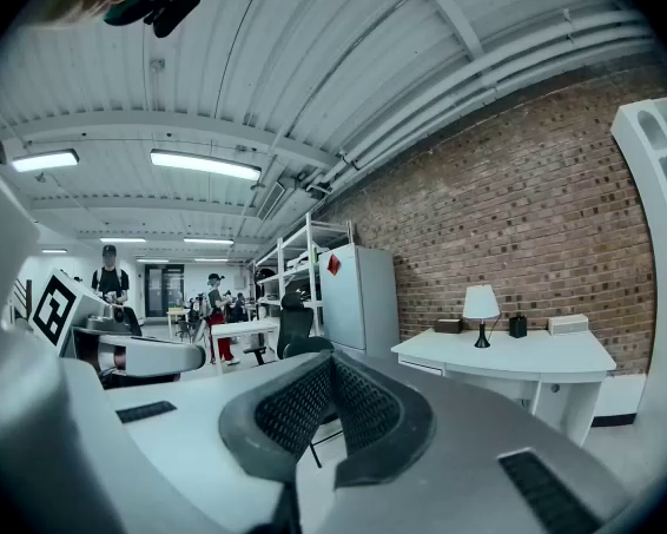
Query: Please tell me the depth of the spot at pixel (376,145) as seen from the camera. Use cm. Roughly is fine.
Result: About 159 centimetres.
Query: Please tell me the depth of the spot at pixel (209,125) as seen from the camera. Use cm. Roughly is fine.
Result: About 123 centimetres.
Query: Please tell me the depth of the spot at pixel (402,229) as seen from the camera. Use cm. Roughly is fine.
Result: About 170 centimetres.
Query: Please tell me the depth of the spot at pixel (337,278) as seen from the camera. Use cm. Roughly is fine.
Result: About 153 centimetres.
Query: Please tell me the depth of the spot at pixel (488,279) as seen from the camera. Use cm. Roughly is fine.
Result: About 108 centimetres.
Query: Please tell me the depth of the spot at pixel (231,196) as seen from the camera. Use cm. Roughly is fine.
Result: About 276 centimetres.
